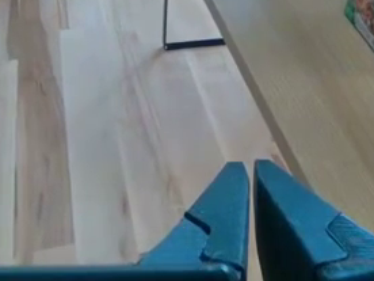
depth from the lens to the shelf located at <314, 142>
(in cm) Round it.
22

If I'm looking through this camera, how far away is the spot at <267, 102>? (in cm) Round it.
24

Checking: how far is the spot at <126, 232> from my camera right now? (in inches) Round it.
14

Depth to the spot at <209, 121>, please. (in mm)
432

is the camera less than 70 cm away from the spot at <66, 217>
Yes.

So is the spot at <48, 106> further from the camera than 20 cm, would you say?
Yes.

